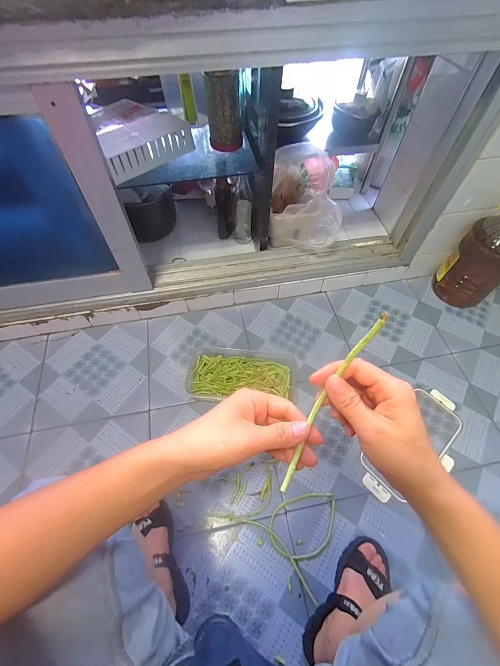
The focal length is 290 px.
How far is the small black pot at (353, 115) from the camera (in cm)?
102.3
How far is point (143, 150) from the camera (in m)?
0.676
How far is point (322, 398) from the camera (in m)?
0.238
